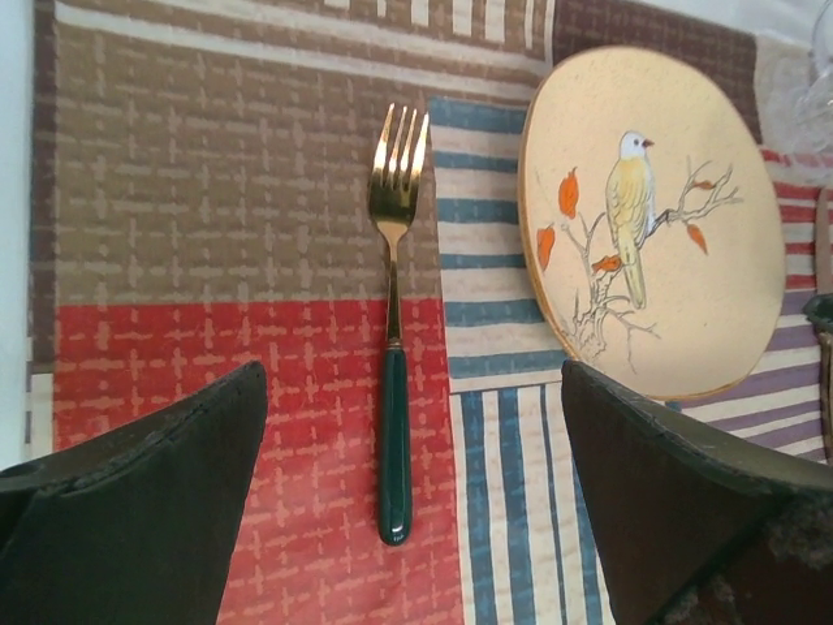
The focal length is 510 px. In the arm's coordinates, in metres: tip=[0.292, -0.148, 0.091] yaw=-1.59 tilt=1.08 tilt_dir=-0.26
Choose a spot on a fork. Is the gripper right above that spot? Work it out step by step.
Fork: pixel (397, 169)
Where the gripper would land: (342, 382)
Offset right in the picture ≈ 0.023 m
Offset up in the picture ≈ 0.098 m
Picture right, in the arm's axes = (cos(yaw), sin(yaw)) = (cos(-1.59), sin(-1.59)) = (-0.019, -1.000)
Picture up, in the arm's axes = (-sin(yaw), cos(yaw)) = (1.000, -0.019)
Move = offset right × picture right + offset up × picture up = 0.023 × (-0.019, -1.000) + 0.098 × (1.000, -0.019) = (0.098, -0.025) m
New position = tip + move = (0.292, -0.148) + (0.098, -0.025) = (0.390, -0.173) m
Length of the move = √(0.098² + (-0.025)²) = 0.101 m
Lined up (within 0.02 m)? 0.101 ≥ 0.02, so no
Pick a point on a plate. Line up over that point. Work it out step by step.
Plate: pixel (652, 233)
Where the gripper would land: (342, 382)
Offset right in the picture ≈ 0.181 m
Offset up in the picture ≈ 0.085 m
Picture right, in the arm's axes = (cos(yaw), sin(yaw)) = (cos(-1.59), sin(-1.59)) = (-0.019, -1.000)
Picture up, in the arm's axes = (-sin(yaw), cos(yaw)) = (1.000, -0.019)
Move = offset right × picture right + offset up × picture up = 0.181 × (-0.019, -1.000) + 0.085 × (1.000, -0.019) = (0.082, -0.183) m
New position = tip + move = (0.292, -0.148) + (0.082, -0.183) = (0.374, -0.331) m
Length of the move = √(0.082² + (-0.183)²) = 0.201 m
Lined up to begin with (within 0.02 m)? 0.201 ≥ 0.02, so no
